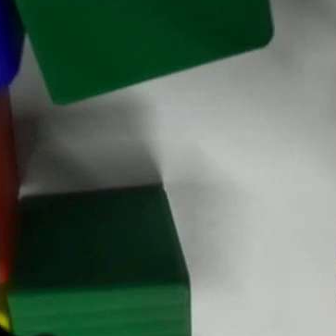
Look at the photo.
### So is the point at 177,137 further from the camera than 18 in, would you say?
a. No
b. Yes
a

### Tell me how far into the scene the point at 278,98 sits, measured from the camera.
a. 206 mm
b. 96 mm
a

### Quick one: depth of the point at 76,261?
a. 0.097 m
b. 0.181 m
b

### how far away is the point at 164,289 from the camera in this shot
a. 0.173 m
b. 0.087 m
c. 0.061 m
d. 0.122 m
a

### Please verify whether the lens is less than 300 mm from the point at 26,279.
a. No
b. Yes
b

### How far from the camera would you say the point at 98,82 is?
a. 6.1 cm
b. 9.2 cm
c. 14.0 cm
c

